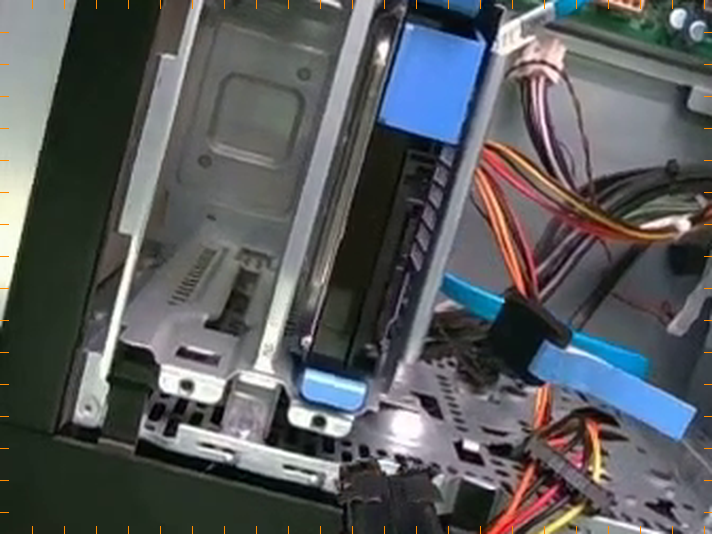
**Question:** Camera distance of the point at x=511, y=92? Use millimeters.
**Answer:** 356

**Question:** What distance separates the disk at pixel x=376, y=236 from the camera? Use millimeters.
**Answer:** 219

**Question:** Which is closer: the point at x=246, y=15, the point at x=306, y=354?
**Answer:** point at x=306, y=354

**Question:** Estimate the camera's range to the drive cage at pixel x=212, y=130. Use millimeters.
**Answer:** 359

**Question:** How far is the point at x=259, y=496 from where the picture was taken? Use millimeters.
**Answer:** 212

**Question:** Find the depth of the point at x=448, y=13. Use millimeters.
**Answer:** 205

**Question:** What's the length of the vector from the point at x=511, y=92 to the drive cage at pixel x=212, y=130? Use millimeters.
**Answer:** 130

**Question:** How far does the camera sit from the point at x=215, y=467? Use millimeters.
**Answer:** 215

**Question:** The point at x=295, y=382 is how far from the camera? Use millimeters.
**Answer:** 225

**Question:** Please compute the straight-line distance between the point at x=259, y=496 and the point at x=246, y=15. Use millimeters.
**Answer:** 214

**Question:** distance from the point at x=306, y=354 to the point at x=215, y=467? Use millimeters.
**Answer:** 37

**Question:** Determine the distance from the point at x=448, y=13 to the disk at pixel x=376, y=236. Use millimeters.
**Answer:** 59

